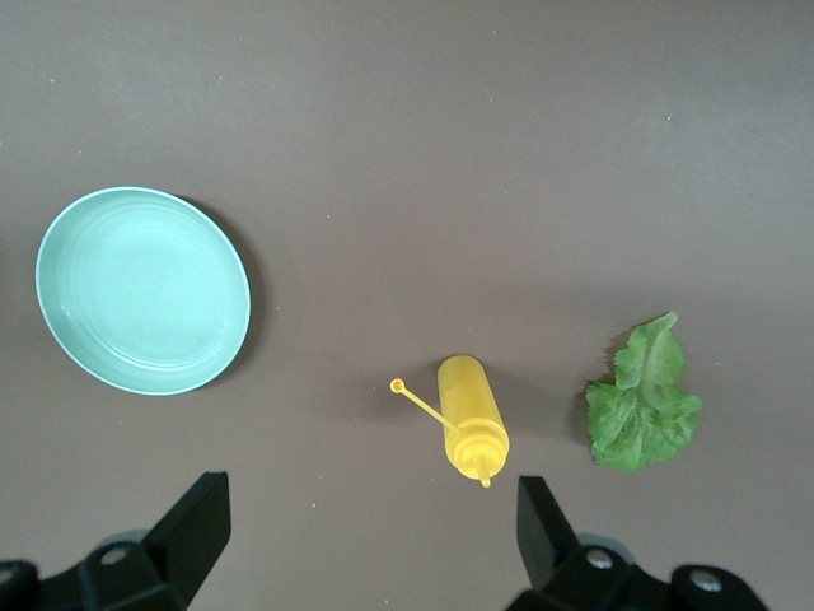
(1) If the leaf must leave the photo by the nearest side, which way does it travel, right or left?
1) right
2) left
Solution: 1
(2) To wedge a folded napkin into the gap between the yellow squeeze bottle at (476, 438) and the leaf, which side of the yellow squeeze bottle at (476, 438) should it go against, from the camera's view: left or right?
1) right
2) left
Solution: 1
